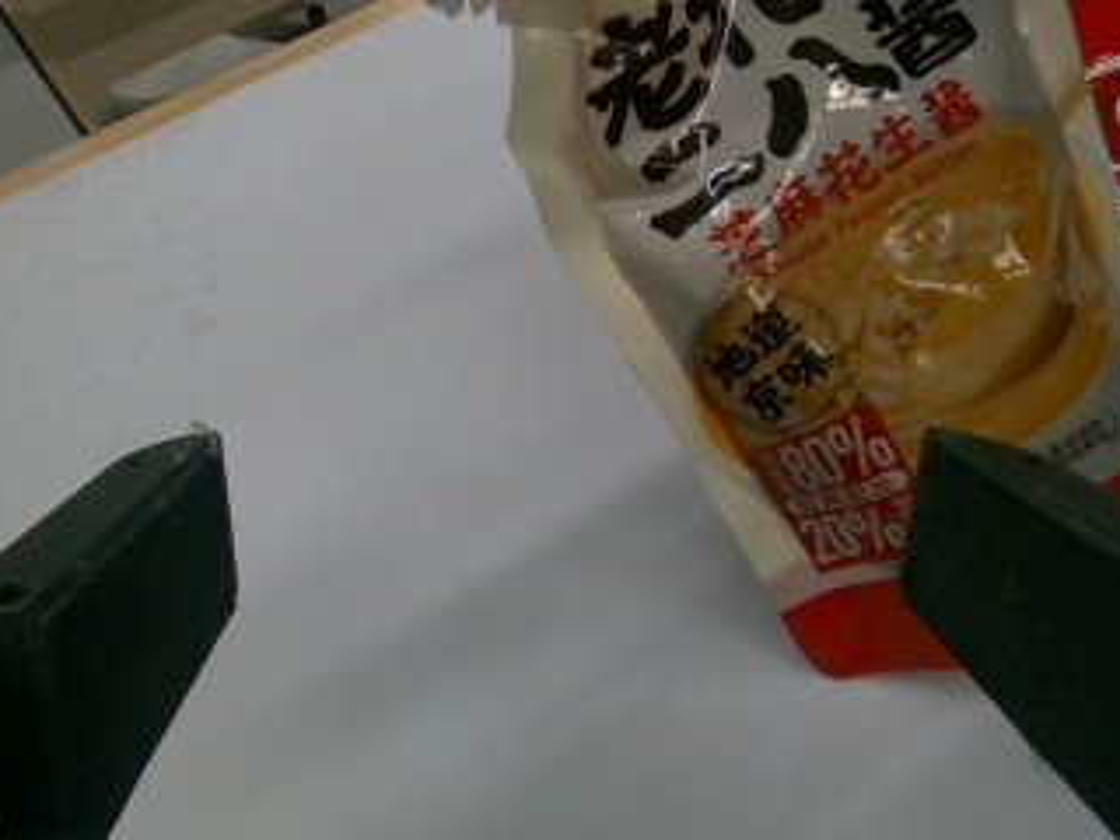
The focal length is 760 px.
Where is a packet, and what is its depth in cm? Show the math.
Pixel: (831, 218)
Edges: (637, 370), (1112, 192)
Apparent size = √((1112 − 637)² + (370 − 192)²) = 507 px
True size ≈ 7.9 cm
Depth = focal length × true size / apparent size = 760 × 7.9 / 507 = 11.8 cm
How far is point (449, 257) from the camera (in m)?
0.268
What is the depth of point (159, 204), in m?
0.341
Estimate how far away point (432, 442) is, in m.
0.215
